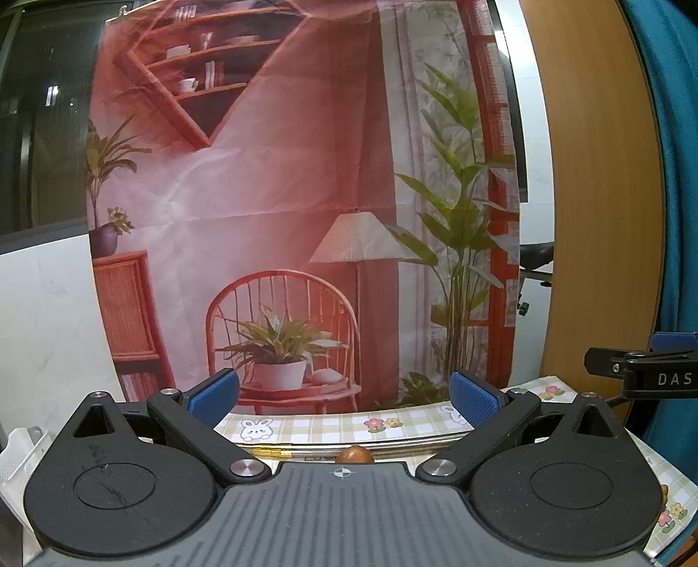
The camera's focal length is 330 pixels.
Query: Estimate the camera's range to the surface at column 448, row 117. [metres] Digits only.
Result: 0.767
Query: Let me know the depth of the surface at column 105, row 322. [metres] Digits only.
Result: 0.754
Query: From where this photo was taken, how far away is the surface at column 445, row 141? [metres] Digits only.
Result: 0.781
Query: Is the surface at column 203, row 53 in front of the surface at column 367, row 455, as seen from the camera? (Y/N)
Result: N
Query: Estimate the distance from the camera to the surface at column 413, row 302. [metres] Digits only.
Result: 0.867
